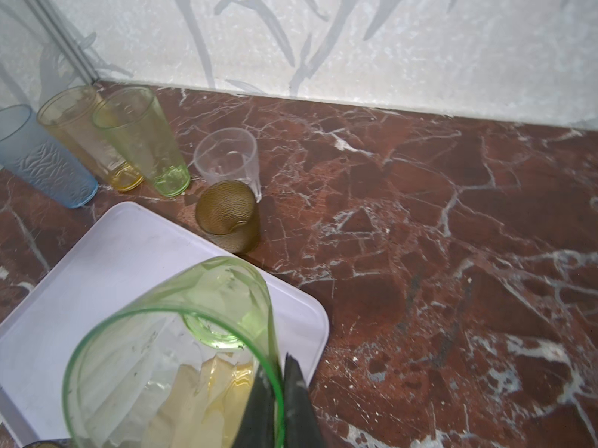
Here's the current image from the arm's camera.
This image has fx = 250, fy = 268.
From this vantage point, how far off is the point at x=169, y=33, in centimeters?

That's 52.0 cm.

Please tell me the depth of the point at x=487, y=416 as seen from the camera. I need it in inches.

9.8 in or so.

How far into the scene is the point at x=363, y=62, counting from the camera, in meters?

Roughly 0.467 m.

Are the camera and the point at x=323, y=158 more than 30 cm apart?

Yes.

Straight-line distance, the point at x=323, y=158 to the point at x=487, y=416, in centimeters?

The distance is about 34.8 cm.

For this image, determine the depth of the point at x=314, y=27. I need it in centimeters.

44.4 cm from the camera.

